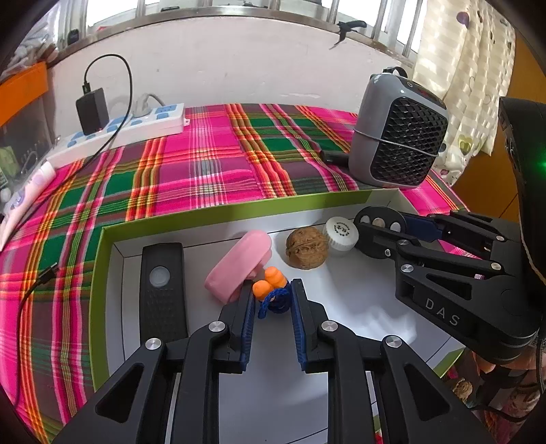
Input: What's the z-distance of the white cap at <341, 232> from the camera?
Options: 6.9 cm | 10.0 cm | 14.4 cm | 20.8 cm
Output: 14.4 cm
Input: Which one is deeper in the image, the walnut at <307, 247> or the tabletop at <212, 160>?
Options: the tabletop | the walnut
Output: the tabletop
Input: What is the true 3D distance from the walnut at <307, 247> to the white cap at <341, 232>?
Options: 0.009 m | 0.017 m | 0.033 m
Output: 0.033 m
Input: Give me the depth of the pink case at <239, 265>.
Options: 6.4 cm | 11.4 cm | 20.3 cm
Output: 11.4 cm
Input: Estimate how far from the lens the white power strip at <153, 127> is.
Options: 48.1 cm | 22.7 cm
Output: 22.7 cm
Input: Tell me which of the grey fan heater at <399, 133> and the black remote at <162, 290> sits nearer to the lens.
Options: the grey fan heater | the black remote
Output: the black remote
